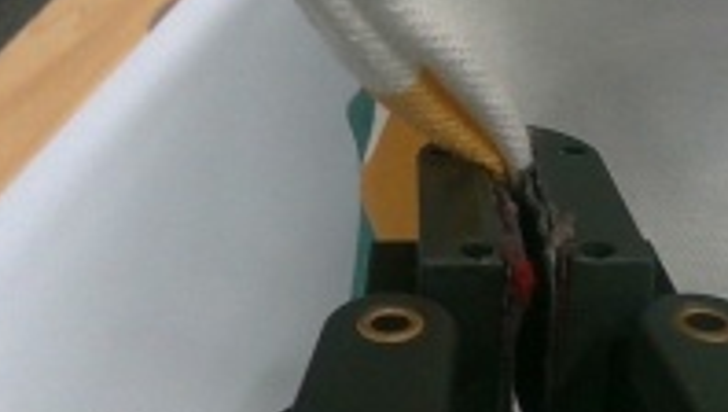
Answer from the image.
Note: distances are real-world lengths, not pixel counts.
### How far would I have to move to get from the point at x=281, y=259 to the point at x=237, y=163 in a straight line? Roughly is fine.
Roughly 5 centimeters in a straight line.

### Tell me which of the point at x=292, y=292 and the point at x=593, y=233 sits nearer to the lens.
the point at x=593, y=233

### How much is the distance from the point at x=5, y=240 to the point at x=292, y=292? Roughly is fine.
Straight line: 12 centimeters.

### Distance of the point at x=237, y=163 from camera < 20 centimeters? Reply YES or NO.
NO.

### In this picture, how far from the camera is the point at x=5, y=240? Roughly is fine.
Approximately 32 centimeters.

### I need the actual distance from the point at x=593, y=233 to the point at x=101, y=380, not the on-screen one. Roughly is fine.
Just about 24 centimeters.

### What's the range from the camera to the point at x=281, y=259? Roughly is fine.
30 centimeters or so.

